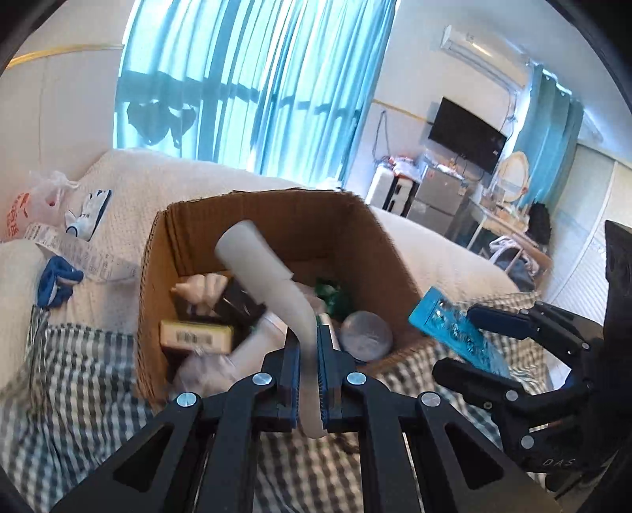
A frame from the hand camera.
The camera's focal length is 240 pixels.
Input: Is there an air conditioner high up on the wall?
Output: Yes, there is.
Input: How far away from the viewer does the spot at (242,72) sit in meters?
Output: About 1.29 metres
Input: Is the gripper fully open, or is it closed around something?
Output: Closed around something.
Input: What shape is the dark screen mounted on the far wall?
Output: The screen is rectangular.
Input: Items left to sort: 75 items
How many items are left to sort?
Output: 75 items
